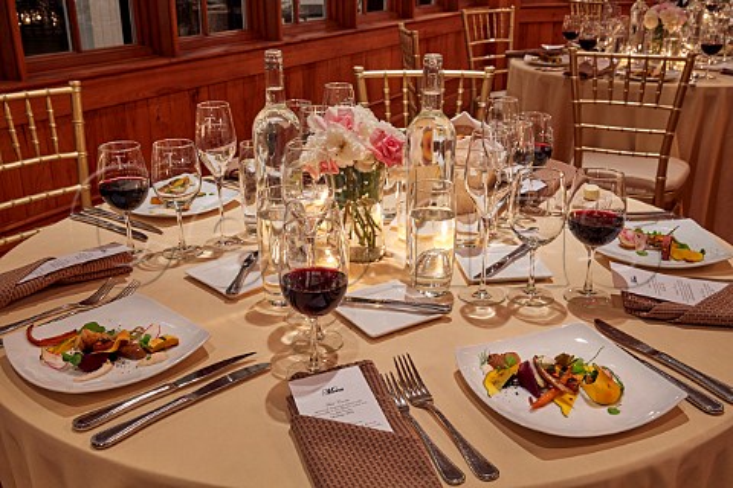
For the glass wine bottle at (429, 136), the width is 0.06 meters.
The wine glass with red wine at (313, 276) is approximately 0.07 meters in width.
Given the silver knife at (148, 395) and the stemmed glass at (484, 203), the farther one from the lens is the stemmed glass.
